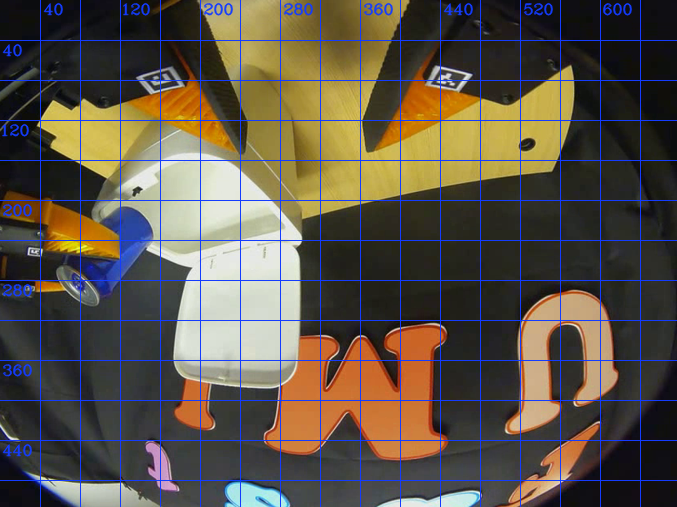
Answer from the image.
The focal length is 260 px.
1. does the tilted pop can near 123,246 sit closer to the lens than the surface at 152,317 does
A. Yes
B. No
A
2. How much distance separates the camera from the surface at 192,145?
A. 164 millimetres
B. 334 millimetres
A
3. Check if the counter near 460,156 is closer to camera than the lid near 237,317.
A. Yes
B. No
B
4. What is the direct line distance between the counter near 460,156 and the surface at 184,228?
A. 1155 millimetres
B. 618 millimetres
B
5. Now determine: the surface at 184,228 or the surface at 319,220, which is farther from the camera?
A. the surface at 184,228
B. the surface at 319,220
B
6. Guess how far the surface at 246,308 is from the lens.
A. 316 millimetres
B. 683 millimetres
A
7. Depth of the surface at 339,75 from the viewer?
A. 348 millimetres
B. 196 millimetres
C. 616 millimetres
A
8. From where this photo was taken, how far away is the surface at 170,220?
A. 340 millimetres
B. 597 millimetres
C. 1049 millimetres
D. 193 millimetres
A
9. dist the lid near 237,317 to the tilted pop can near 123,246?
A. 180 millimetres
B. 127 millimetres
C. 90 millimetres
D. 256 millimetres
A
